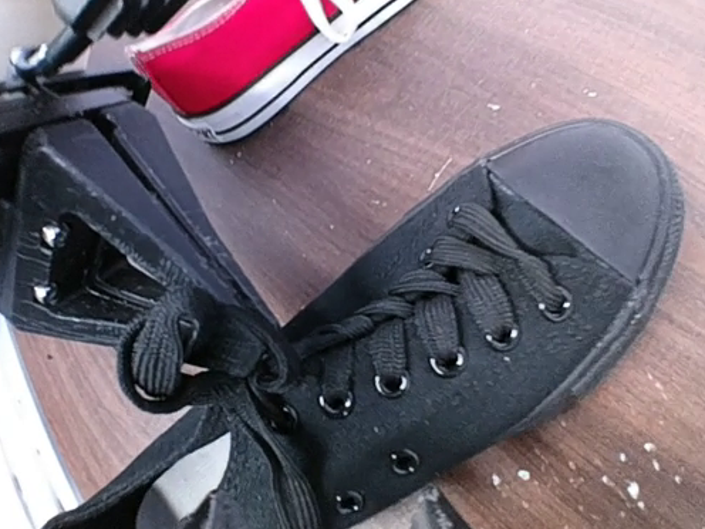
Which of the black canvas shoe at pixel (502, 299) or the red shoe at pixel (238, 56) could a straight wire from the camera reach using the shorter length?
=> The black canvas shoe.
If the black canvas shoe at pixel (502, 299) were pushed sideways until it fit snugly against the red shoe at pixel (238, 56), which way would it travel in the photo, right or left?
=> Left.
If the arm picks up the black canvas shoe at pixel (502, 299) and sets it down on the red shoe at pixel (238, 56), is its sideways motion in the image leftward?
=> Yes.
